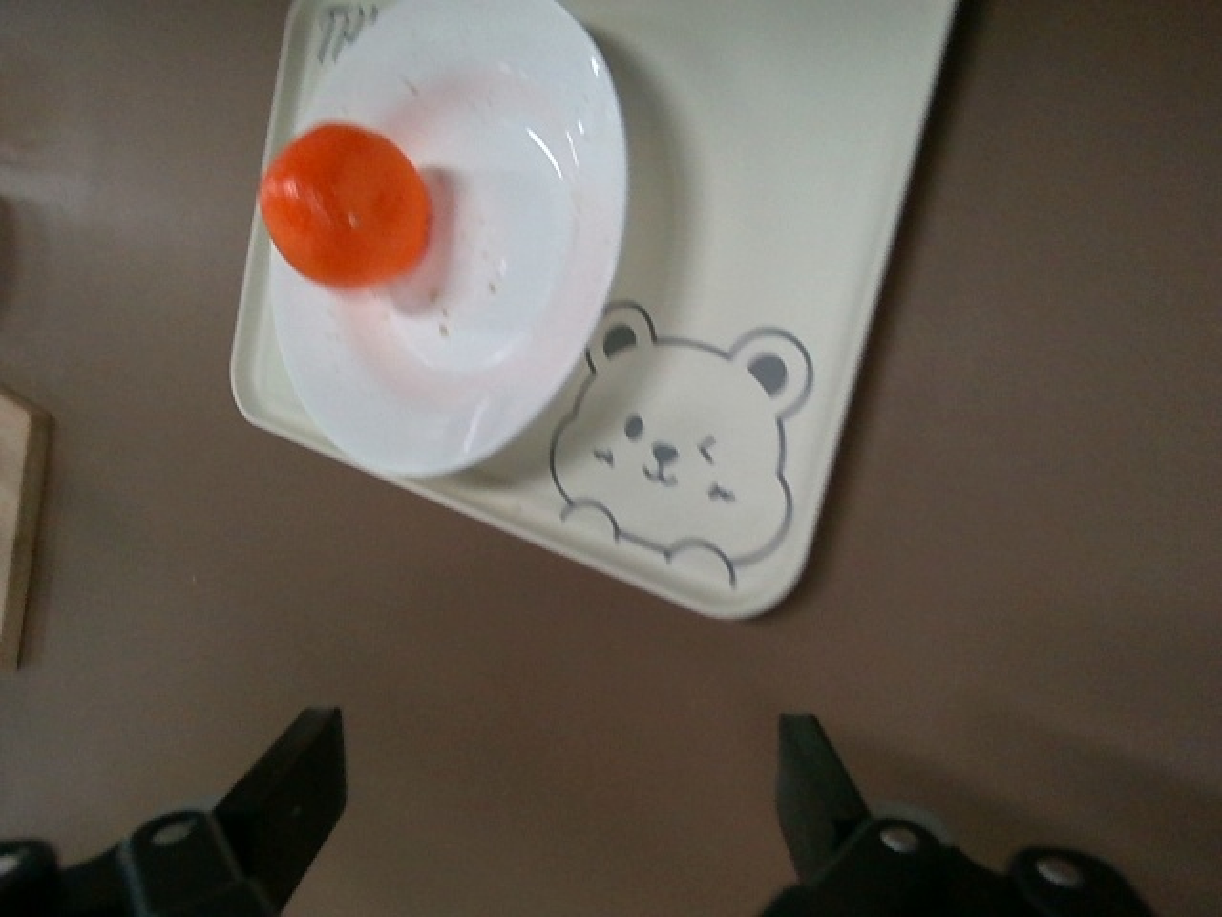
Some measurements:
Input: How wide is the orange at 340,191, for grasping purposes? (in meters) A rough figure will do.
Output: 0.07 m
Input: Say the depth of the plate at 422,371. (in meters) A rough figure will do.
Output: 0.38 m
